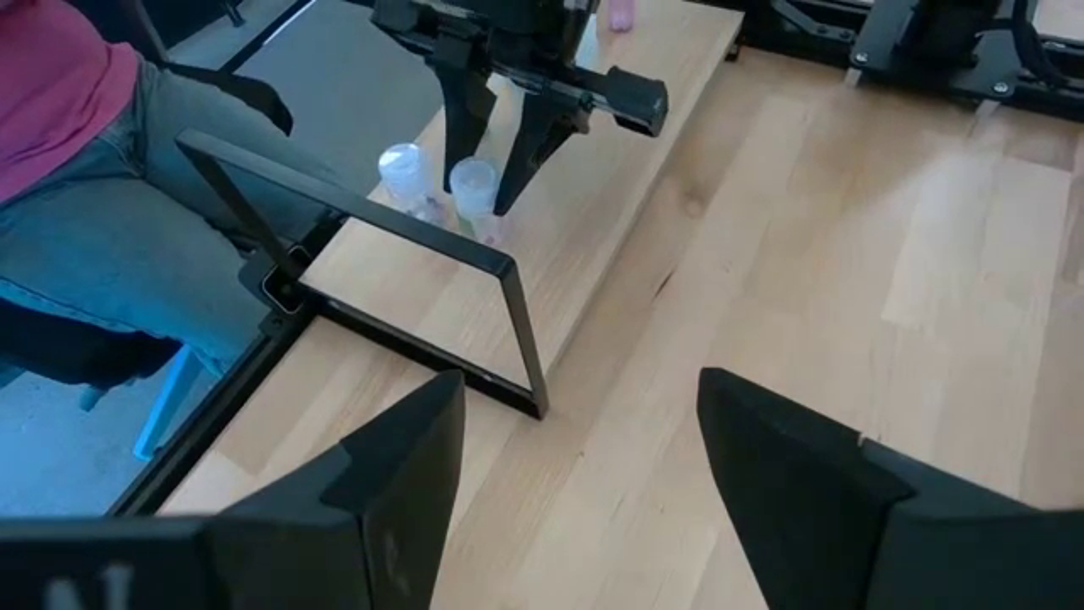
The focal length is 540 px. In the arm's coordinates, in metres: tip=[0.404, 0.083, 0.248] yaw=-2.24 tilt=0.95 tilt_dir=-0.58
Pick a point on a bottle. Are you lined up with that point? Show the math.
Bottle: at (403, 168)
Where the gripper would land if it went straight down: (612, 567)
Offset right in the picture ≈ -0.123 m
Offset up in the picture ≈ 0.229 m
Picture right, in the arm's axes = (cos(yaw), sin(yaw)) = (cos(-2.24), sin(-2.24)) = (-0.620, -0.784)
Picture up, in the arm's axes = (-sin(yaw), cos(yaw)) = (0.784, -0.620)
Move = offset right × picture right + offset up × picture up = -0.123 × (-0.620, -0.784) + 0.229 × (0.784, -0.620) = (0.256, -0.046) m
Target = tip + move = (0.404, 0.083) + (0.256, -0.046) = (0.660, 0.037) m
Distance to move = √(0.256² + (-0.046)²) = 0.260 m
Lined up (within 0.02 m)? 0.260 ≥ 0.02, so no
